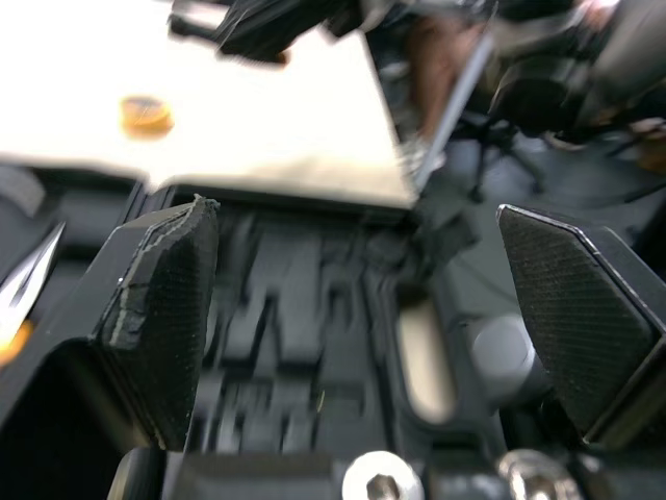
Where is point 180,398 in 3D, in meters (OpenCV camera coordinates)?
(-0.027, 0.026, 0.071)

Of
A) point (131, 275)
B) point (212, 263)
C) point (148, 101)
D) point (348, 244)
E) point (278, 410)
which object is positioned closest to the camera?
point (131, 275)

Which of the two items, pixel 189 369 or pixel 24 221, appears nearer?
pixel 189 369

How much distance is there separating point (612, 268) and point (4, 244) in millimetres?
280

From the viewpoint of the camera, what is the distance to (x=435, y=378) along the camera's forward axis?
228 millimetres

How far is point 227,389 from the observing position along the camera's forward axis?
0.649ft

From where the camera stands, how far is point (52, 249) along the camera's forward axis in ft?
0.73

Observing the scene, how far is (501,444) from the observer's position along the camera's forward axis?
0.655 ft

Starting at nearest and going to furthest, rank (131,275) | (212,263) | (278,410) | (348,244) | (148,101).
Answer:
1. (131,275)
2. (212,263)
3. (278,410)
4. (348,244)
5. (148,101)

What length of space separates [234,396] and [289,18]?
0.687 feet

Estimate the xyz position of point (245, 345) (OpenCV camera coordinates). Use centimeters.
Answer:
(-4.7, 5.2, 21.6)

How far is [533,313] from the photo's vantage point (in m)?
0.09

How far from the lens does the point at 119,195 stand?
0.27m

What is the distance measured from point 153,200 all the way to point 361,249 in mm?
144

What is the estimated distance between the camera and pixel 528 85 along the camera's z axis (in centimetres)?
28.4

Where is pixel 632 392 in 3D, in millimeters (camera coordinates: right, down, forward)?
(45, 22, 61)

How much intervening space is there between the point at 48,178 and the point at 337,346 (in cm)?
22.1

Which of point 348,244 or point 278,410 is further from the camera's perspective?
point 348,244

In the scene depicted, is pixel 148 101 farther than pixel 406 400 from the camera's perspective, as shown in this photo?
Yes

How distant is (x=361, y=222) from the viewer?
0.30 metres

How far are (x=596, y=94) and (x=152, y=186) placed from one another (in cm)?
32.4

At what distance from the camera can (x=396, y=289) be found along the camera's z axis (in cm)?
26.3

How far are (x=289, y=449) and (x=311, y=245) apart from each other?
0.437ft
